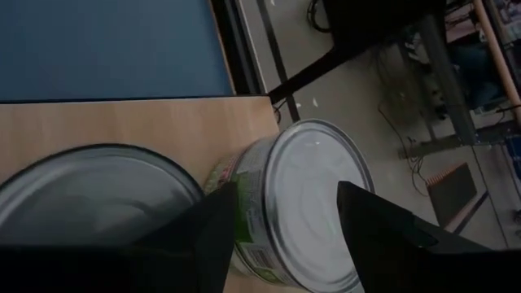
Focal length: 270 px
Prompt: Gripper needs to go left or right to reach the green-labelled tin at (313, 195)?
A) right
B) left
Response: A)

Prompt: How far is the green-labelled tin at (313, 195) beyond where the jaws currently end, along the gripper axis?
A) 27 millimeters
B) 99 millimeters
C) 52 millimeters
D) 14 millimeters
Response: D)

